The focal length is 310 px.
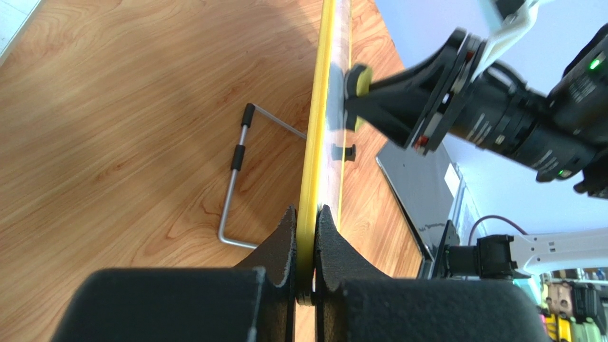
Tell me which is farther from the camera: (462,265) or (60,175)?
(462,265)

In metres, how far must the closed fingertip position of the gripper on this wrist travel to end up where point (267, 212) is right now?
0.192

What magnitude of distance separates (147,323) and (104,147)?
24.6cm

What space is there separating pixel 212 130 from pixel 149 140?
62 mm

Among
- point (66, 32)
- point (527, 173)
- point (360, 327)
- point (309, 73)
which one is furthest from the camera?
point (527, 173)

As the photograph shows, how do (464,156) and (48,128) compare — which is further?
(464,156)

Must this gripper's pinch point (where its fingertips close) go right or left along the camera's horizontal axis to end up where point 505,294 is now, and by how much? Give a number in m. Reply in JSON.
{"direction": "right", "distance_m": 0.022}

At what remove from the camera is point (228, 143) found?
315 mm

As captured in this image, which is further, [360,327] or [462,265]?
[462,265]

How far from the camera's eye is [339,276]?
0.072m

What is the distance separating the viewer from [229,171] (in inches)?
12.16

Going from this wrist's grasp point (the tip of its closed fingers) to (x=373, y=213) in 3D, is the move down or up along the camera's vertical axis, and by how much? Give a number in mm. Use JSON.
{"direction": "down", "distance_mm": 45}

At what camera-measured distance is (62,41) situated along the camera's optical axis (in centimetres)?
22.4

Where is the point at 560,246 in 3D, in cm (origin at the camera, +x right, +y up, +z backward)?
(40.0, -11.5, -48.3)

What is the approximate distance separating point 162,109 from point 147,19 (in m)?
0.084

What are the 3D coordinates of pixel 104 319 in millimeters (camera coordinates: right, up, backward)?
(-21, -15, -31)

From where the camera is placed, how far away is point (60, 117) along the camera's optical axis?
0.215 m

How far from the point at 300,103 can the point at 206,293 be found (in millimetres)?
391

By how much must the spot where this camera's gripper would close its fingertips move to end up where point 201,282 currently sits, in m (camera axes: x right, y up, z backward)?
(-0.011, 0.007, 0.115)

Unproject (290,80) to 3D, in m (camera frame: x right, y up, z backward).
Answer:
(-0.023, 0.123, -0.405)

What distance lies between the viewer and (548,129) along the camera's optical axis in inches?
9.45

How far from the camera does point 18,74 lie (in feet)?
0.664

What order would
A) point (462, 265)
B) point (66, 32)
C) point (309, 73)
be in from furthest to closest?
1. point (462, 265)
2. point (309, 73)
3. point (66, 32)

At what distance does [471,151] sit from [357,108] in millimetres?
584

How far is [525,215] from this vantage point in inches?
32.23

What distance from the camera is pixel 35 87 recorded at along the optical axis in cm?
20.8

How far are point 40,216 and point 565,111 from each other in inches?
14.35
